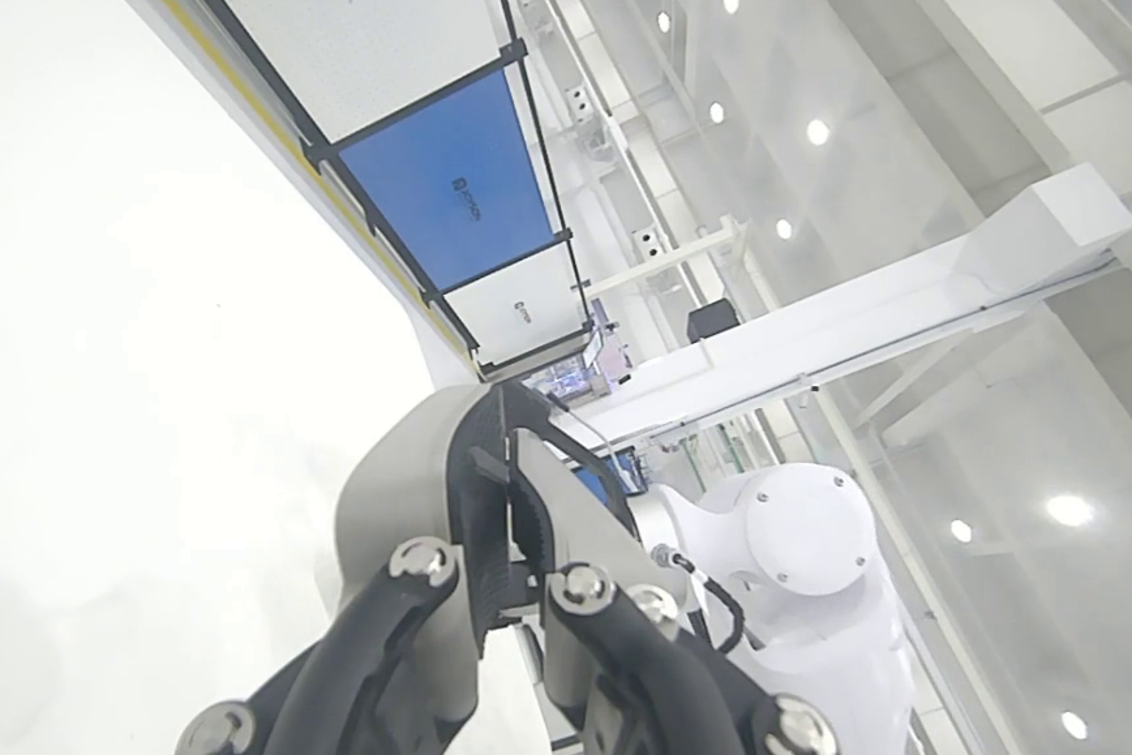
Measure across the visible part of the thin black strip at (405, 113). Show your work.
Actual size ≈ 70.4 cm
Edge pixels: (341, 150), (524, 45)
Size in the image = √((524 − 341)² + (150 − 45)²) = 211 px
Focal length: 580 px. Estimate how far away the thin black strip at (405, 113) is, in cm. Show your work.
Depth = focal length × actual size / size in the image = 580 × 70.4 / 211 = 193.5 cm
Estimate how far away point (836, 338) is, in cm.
301.4
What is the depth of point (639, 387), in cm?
351.8
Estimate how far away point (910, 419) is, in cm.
403.8
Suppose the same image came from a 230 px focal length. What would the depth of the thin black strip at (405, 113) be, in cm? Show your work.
Depth = focal length × actual size / size in the image = 230 × 70.4 / 211 = 76.7 cm
